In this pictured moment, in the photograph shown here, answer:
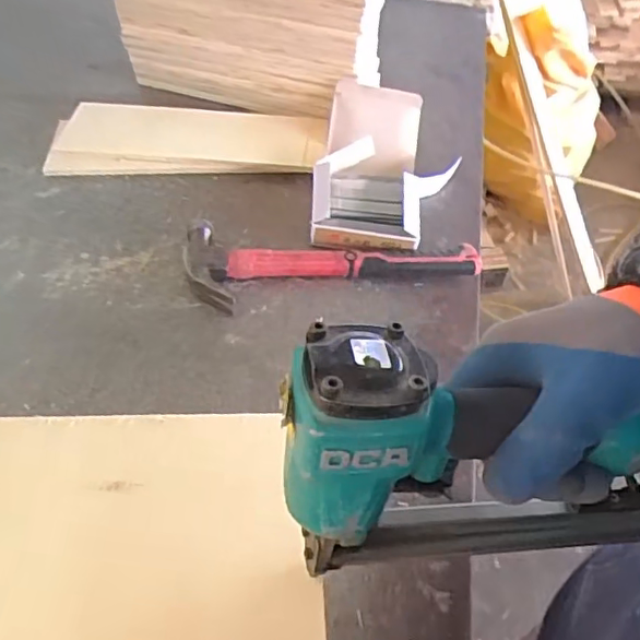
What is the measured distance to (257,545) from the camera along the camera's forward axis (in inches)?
14.77

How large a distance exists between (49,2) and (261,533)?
1.097m

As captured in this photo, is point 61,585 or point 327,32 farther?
point 327,32

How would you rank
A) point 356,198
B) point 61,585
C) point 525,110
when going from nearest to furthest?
1. point 61,585
2. point 356,198
3. point 525,110

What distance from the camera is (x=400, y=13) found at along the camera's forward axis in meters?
1.099

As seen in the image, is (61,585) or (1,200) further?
(1,200)

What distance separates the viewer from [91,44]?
1.023 metres

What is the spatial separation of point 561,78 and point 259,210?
1.217 meters

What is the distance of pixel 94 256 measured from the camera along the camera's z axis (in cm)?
69.8

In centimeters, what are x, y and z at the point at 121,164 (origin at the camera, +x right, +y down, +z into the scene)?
(-25.6, -20.1, 80.0)

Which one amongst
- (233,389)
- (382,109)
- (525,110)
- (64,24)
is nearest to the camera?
(233,389)

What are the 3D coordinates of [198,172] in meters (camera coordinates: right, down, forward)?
(-0.157, -0.191, 0.800)

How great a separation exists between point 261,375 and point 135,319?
149 mm

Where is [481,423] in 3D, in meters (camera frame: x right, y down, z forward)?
(0.076, 0.048, 0.290)

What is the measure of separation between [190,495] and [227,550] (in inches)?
1.65

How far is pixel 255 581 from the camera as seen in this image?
36.5 centimetres

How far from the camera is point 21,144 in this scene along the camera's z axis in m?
0.838

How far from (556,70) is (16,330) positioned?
147.2 centimetres

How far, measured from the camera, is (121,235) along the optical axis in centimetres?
72.0

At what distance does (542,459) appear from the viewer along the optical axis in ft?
0.893

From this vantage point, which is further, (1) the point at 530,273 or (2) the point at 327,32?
(1) the point at 530,273

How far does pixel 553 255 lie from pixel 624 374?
157.5 cm

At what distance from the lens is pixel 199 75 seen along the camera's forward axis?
901 mm
